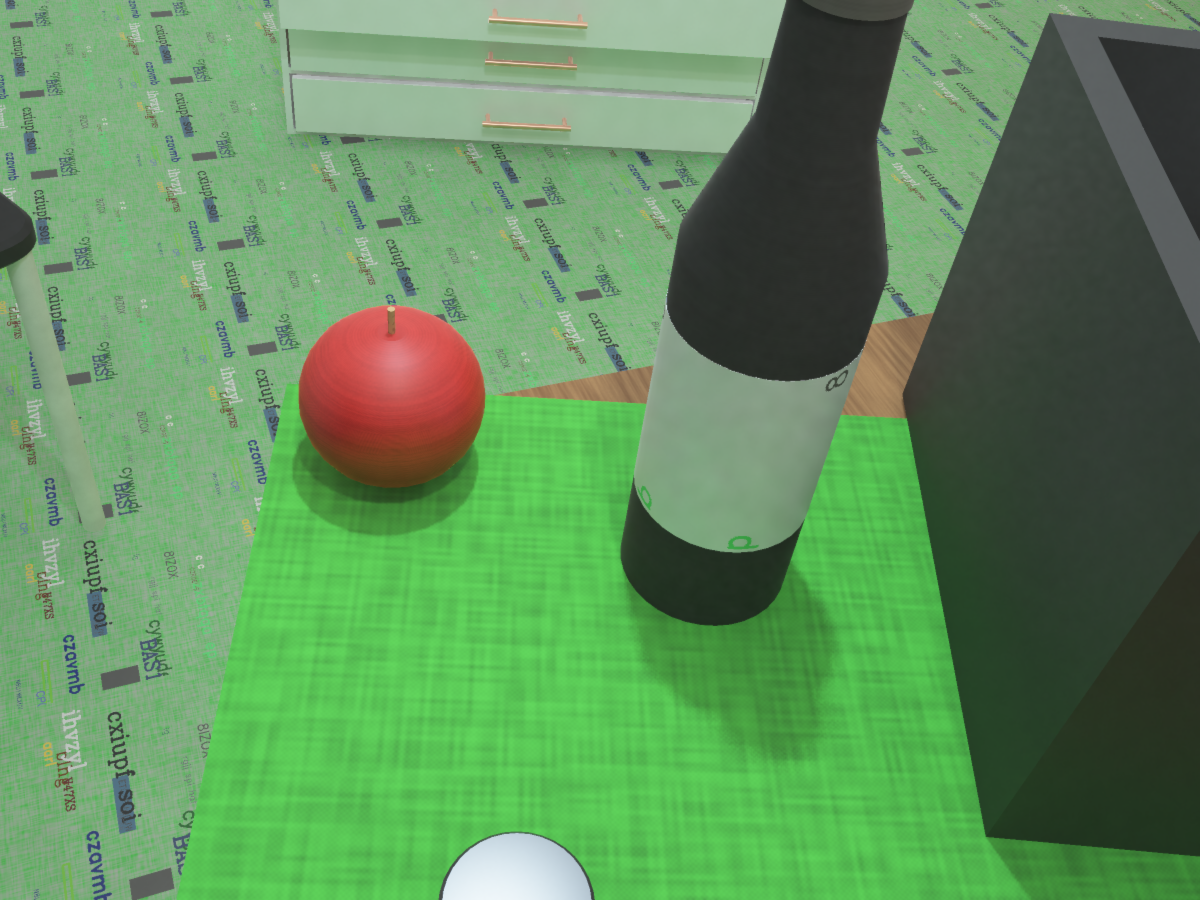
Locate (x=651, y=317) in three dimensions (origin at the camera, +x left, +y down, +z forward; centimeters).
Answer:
(-8.3, -21.3, 198.7)

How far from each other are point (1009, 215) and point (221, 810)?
0.314 m

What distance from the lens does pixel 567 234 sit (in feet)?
6.952

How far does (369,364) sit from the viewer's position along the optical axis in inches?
16.29

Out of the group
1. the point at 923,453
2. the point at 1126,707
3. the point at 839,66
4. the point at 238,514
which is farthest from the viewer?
the point at 238,514

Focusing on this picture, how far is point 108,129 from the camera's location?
2191 millimetres

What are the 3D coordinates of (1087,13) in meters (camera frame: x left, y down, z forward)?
(-1.165, -1.043, 2.955)

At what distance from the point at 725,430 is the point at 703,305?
0.041 meters

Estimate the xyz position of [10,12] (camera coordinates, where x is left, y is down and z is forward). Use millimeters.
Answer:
(1160, -861, 2433)

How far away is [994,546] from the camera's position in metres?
0.399

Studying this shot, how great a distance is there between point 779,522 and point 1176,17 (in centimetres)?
311.3

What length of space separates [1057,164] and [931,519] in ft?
0.469

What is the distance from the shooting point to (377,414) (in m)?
0.412

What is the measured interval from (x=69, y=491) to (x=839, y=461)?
1.373 m

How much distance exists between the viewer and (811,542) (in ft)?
1.501

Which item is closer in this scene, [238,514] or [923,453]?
[923,453]

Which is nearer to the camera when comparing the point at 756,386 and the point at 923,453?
the point at 756,386

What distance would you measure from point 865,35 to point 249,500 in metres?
1.455

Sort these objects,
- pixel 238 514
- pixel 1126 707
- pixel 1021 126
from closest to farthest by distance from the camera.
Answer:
pixel 1126 707, pixel 1021 126, pixel 238 514

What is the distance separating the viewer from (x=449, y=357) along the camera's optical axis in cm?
42.5

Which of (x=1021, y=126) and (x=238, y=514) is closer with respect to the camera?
(x=1021, y=126)

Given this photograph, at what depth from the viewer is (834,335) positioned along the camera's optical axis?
336mm

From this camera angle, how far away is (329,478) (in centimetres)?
45.4
